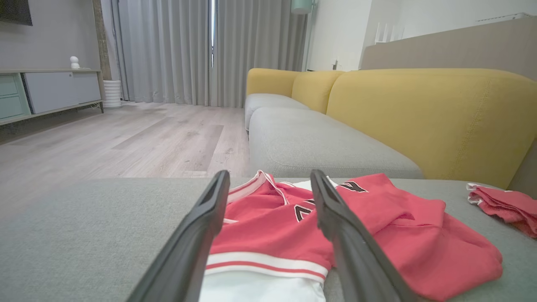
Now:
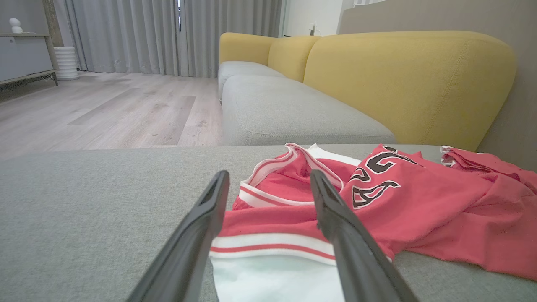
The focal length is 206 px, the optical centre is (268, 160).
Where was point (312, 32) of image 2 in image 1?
[334, 67]
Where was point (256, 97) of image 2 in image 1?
[283, 130]
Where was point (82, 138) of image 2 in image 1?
[123, 162]
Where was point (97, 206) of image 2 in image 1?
[159, 229]
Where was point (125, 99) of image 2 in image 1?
[161, 127]
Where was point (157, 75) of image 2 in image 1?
[190, 105]
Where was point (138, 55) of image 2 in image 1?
[174, 88]
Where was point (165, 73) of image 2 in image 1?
[197, 103]
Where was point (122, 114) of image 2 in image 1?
[158, 141]
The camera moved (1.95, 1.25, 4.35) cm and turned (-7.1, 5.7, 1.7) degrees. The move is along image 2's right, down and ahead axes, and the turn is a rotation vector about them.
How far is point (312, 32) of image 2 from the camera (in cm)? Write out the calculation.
Same point in image 1: (334, 67)
Lens distortion: small
Corrected for the turn = (334, 67) rotated by (7.1, -5.7, -1.7) degrees = (312, 36)
Disparity in y = 36 - 32 = 4 px, too small to triangulate
Depth: about 208.6 cm
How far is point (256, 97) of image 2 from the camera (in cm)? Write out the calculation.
Same point in image 1: (283, 130)
Lens distortion: small
Corrected for the turn = (283, 130) rotated by (7.1, -5.7, -1.7) degrees = (261, 103)
Disparity in y = 103 - 97 = 6 px, too small to triangulate
Depth: about 81.3 cm
